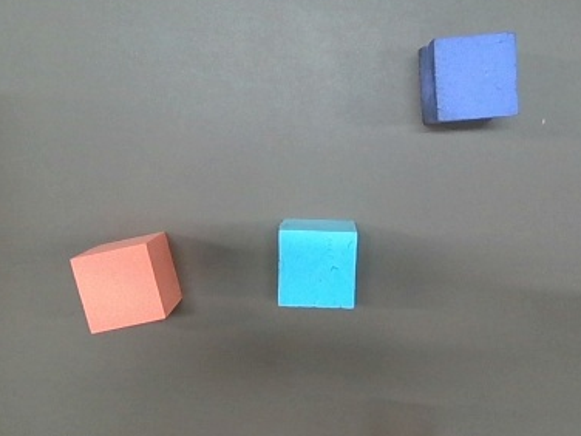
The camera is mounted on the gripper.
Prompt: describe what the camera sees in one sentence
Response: Three cubes, one salmon-orange, one light blue and one darker blue, sit spread out on a plain grey surface.

Prompt: Determine the physical width of the orange cube @ [127, 283]. In centimetres, please.
Response: 7.7 centimeters.

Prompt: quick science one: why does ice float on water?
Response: Ice is less dense than liquid water because water expands as it freezes.

